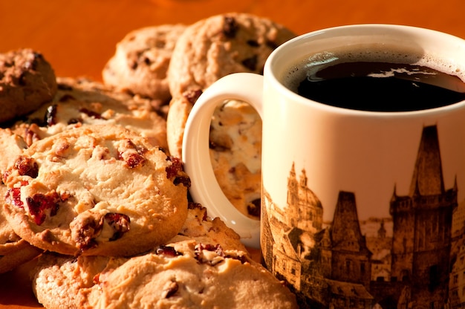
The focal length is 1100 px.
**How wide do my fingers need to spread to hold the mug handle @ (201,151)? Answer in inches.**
Probably around 1.2 inches.

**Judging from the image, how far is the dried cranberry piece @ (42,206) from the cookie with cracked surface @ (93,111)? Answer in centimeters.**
Close to 8.2 centimeters.

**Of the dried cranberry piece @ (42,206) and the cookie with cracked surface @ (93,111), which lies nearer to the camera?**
The dried cranberry piece is closest.

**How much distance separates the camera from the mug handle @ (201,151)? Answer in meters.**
Somewhere near 0.392 meters.

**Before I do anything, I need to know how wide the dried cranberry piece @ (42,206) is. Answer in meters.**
Around 0.011 meters across.

